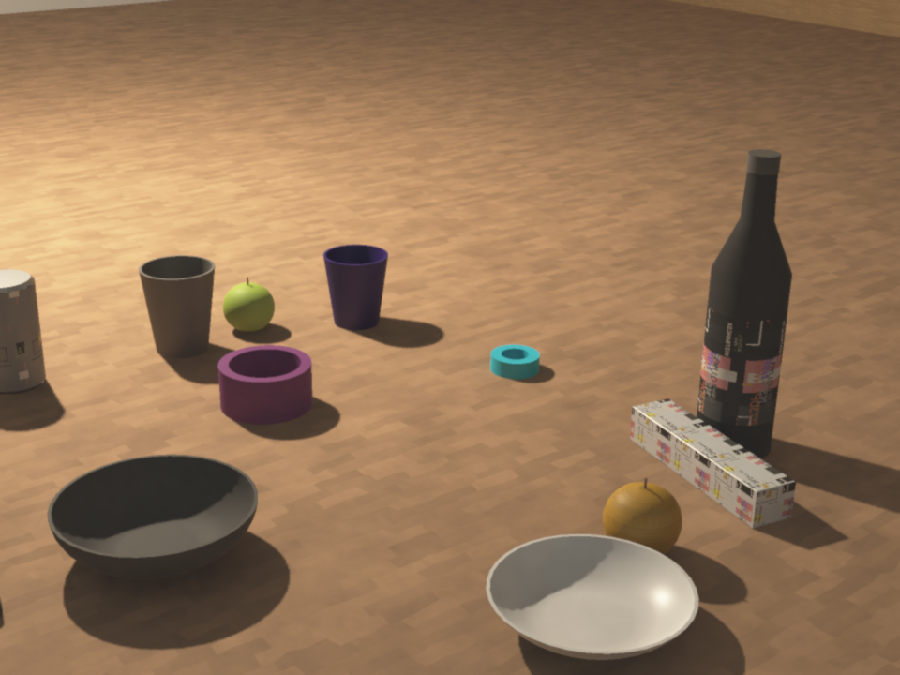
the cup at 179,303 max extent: 0.4 feet
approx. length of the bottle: 0.9 feet
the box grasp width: 0.2 feet
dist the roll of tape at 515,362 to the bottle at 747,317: 1.0 feet
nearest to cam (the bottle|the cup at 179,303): the bottle
